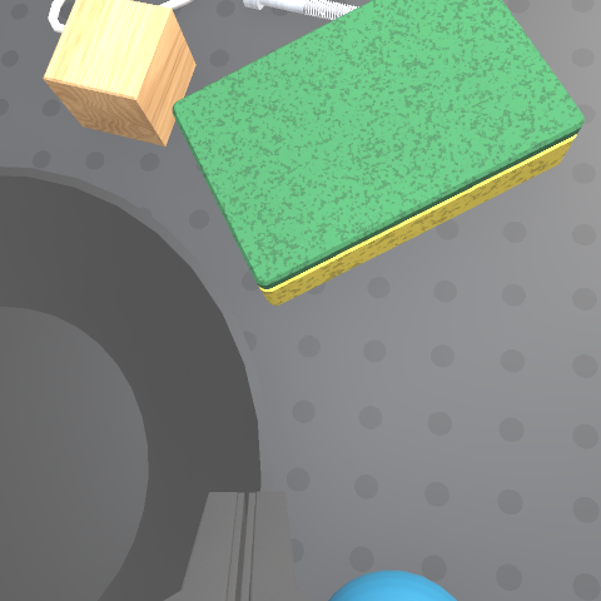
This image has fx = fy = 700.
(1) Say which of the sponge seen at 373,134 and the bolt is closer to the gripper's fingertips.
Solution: the sponge
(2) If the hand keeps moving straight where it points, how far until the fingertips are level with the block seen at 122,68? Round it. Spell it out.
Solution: nine centimetres
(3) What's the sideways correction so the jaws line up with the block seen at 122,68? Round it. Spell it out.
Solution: left by four centimetres
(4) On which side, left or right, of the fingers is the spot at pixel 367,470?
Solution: right
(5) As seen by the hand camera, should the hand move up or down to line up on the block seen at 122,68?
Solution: up
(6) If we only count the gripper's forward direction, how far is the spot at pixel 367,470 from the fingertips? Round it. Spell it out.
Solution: five centimetres
